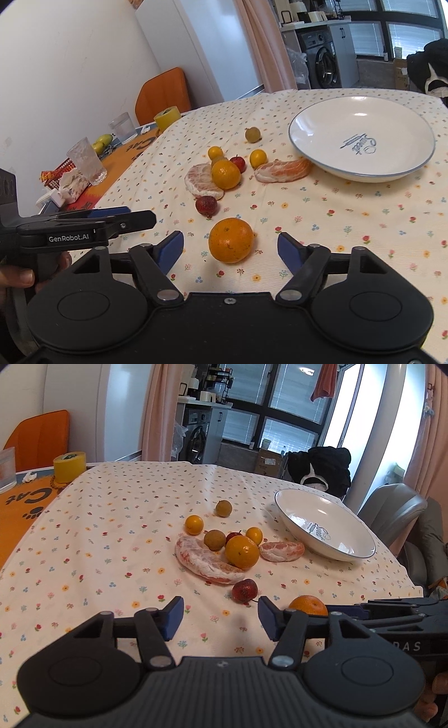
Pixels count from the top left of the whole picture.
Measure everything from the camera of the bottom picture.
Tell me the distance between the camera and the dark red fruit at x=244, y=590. 19.4 centimetres
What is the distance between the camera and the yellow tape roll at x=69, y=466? 32.0 centimetres
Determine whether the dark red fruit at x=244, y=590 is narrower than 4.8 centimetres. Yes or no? Yes
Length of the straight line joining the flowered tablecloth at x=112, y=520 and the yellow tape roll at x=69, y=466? 21.9 centimetres
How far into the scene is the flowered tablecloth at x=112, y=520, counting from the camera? 26.0 centimetres
